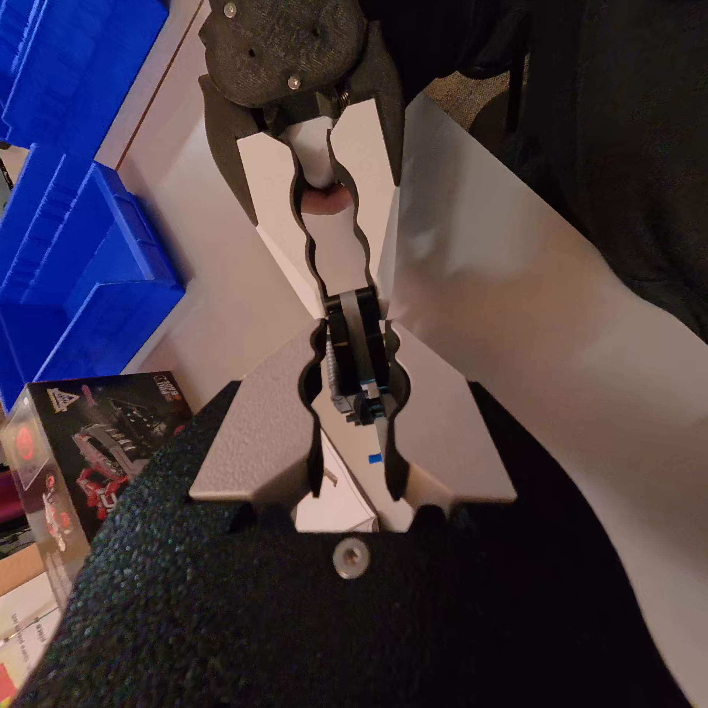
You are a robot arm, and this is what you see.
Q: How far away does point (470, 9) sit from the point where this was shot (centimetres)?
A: Around 20.3 cm
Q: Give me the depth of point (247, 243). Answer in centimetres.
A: Around 34.6 cm
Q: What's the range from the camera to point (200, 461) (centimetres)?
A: Around 7.0 cm
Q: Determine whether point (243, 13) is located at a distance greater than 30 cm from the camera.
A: No
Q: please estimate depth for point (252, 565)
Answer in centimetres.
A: Around 4.9 cm
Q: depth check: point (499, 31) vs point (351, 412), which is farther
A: Point (499, 31)
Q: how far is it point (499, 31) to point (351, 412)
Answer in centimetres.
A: Around 29.9 cm
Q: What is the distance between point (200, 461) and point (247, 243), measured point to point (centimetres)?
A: Around 32.8 cm
